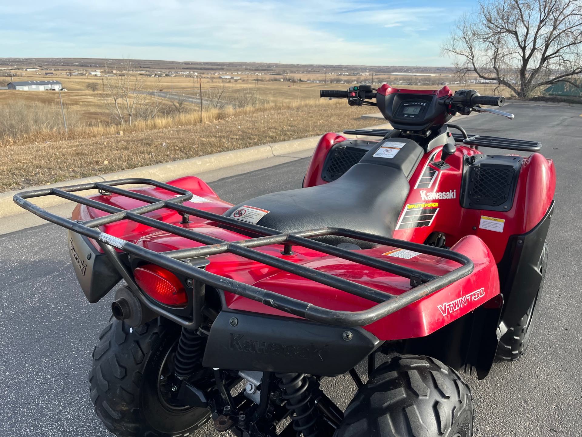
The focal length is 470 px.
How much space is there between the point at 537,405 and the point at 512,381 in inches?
8.8

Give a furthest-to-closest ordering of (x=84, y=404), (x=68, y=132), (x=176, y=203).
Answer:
(x=68, y=132) > (x=84, y=404) > (x=176, y=203)

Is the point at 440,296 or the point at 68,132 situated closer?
the point at 440,296

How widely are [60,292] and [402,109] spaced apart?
9.58 feet

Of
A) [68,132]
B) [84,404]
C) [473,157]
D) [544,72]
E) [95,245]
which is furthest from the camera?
[544,72]

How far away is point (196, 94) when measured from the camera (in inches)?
2004

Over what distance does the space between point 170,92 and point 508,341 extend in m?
52.9

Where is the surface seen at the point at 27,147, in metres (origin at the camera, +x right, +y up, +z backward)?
(-4.98, 1.35, -8.90)

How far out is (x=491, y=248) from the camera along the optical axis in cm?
279

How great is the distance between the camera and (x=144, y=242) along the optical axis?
1.72m

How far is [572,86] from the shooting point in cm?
2789

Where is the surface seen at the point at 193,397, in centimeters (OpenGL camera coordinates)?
(-39, -71, -188)

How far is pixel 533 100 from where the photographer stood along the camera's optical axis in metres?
25.3

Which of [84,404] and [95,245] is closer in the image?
[95,245]

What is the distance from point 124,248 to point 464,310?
42.6 inches

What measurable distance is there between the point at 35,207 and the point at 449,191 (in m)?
2.16

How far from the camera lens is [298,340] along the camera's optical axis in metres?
1.32

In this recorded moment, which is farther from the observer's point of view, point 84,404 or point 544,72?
point 544,72

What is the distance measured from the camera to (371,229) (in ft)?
6.75

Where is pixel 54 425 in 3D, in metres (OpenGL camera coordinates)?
(-1.20, -1.05, -2.39)

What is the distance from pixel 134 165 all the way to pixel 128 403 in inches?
230

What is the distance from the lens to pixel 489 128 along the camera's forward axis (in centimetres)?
1436

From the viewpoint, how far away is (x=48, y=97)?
39.3 metres
